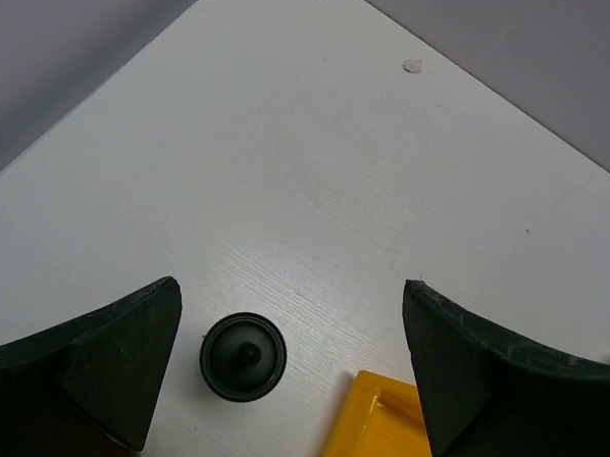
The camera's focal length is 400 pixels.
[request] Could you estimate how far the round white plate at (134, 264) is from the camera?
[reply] not in the image
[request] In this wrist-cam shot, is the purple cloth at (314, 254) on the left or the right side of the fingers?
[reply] purple cloth not found
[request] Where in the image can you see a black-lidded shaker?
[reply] (243, 357)
